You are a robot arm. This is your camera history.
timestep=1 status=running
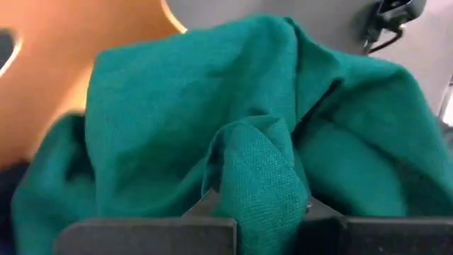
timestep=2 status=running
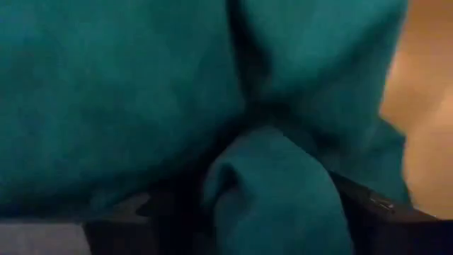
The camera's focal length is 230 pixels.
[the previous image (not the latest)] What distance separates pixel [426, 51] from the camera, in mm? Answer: 417mm
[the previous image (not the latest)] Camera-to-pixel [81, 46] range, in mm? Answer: 199mm
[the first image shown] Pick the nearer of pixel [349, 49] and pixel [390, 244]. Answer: pixel [390, 244]
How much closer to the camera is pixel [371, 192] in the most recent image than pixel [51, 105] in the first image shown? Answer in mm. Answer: 126mm
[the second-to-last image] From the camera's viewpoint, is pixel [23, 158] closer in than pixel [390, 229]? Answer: no
